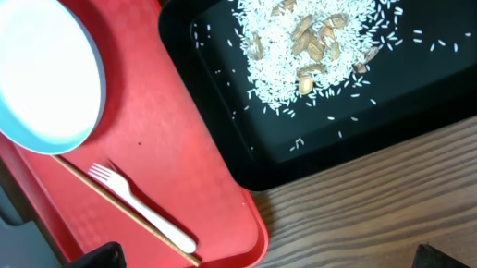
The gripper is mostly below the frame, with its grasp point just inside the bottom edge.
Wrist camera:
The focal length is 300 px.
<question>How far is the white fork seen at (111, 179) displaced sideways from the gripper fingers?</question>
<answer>7.6 inches left, more or less.</answer>
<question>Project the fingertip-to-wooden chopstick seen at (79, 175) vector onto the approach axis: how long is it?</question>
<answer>9.9 inches or so.</answer>
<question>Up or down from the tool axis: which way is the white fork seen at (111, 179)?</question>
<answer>You'd move down.</answer>
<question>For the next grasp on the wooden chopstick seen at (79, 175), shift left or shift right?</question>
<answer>I'm going with left.</answer>
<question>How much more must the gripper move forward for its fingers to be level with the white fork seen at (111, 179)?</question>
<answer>Around 9.5 inches forward.</answer>
